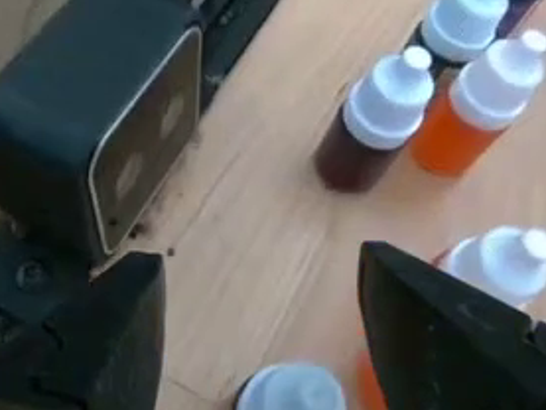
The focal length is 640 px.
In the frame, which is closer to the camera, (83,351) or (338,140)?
(83,351)

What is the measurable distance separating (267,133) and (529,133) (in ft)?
0.266

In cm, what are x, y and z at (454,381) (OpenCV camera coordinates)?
(2.1, 2.0, 7.9)

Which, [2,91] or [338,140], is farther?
[338,140]

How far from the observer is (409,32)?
208mm

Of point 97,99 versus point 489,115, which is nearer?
point 97,99

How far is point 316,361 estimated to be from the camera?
0.505 ft

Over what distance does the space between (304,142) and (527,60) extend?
60 millimetres

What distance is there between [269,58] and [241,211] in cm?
5.3

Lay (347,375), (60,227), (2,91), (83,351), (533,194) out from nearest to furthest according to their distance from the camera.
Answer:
(83,351) < (2,91) < (60,227) < (347,375) < (533,194)

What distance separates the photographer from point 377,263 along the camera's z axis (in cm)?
10.1

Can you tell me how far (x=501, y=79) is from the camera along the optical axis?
15.3 centimetres

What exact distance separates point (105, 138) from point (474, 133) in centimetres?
9.8

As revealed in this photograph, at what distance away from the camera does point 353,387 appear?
154mm

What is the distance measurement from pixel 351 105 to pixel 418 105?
0.62 inches

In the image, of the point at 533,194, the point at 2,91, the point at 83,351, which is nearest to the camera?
the point at 83,351

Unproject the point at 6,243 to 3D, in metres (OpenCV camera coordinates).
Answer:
(-0.064, 0.009, 0.147)

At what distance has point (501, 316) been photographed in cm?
8.1

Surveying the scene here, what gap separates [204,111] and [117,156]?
2.49 inches

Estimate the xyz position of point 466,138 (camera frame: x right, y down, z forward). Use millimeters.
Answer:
(49, -17, 169)

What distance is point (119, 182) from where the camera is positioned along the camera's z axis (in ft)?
0.410

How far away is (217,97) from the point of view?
0.181 metres

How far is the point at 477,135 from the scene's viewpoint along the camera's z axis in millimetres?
166
